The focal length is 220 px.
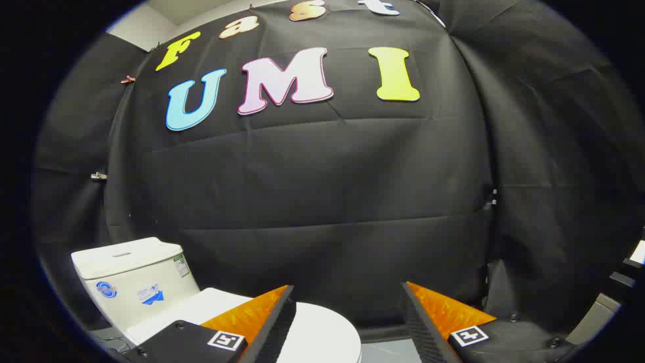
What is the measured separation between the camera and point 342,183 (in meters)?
0.687

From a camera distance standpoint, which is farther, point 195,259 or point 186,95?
point 186,95

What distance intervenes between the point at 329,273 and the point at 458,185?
1.839ft

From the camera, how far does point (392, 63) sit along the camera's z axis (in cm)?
69.1

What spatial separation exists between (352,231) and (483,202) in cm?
48.9

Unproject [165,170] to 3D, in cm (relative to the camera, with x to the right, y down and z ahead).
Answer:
(-69.8, -7.0, 76.6)

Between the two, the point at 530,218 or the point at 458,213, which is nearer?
the point at 530,218

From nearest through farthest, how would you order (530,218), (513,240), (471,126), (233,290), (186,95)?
(530,218) → (513,240) → (471,126) → (233,290) → (186,95)

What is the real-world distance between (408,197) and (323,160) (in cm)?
30.9

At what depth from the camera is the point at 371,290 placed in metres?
0.644

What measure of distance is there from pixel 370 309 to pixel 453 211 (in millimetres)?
502

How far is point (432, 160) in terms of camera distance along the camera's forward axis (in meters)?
0.653

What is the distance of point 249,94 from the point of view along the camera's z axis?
753 millimetres

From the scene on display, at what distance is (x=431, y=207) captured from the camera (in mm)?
642

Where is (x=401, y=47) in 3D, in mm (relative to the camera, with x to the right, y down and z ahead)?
(302, -659, 692)

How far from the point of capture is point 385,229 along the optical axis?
65.7 cm

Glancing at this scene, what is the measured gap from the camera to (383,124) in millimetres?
685

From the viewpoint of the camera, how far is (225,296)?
1.390ft

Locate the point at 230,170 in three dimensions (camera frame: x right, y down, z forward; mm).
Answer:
(-335, -51, 735)

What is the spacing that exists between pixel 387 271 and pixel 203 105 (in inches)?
40.73

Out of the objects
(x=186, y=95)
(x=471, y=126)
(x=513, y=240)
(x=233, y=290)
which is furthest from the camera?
(x=186, y=95)

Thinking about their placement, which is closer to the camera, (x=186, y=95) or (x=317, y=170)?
(x=317, y=170)

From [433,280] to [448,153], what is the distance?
52.3cm
